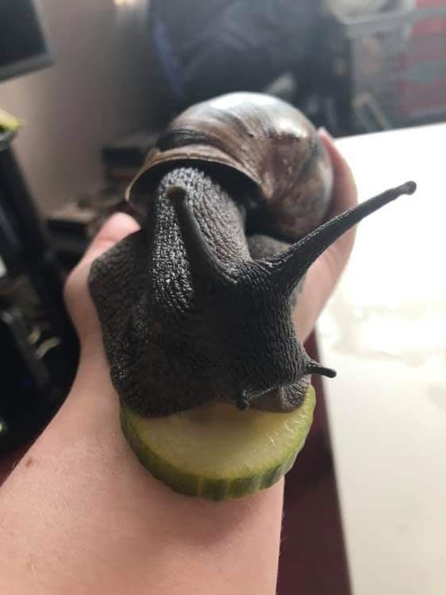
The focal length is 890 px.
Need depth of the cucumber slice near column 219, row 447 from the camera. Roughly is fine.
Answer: Around 208 mm.
